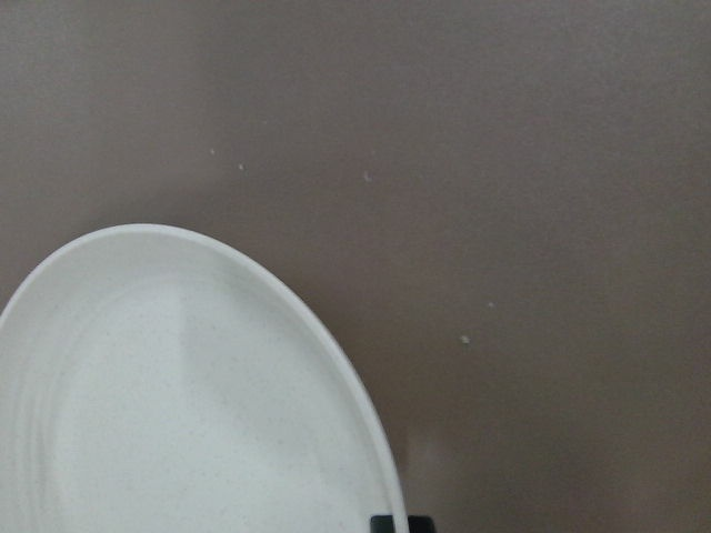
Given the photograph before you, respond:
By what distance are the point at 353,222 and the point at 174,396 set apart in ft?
0.328

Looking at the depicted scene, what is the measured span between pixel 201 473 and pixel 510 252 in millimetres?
146

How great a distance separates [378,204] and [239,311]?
65 mm

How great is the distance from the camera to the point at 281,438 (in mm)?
188

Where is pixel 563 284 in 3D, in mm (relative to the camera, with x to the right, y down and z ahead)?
(70, 7, 175)

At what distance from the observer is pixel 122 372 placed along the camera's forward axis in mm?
214

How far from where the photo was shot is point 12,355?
0.216 m

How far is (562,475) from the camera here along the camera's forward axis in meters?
0.176

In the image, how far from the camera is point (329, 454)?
7.12 inches

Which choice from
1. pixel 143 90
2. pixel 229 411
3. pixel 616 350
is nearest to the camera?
pixel 616 350

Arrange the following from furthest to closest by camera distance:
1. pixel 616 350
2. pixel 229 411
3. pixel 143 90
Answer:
pixel 143 90 → pixel 229 411 → pixel 616 350

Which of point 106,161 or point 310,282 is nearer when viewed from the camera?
point 310,282

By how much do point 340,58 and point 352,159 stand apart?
39mm

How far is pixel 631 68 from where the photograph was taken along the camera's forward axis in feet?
0.549

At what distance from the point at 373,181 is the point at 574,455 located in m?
0.119

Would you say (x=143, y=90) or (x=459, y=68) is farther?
(x=143, y=90)

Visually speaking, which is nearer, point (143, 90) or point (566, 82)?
point (566, 82)

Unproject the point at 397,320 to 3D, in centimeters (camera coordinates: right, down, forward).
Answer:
(1.5, 2.1, 19.1)

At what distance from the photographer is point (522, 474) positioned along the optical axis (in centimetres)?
17.9

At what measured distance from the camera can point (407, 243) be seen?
7.45 inches

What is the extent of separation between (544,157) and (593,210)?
2.4 cm

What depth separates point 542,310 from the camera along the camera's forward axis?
0.579ft

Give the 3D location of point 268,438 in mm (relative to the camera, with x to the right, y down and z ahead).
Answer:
(-33, 64, 190)
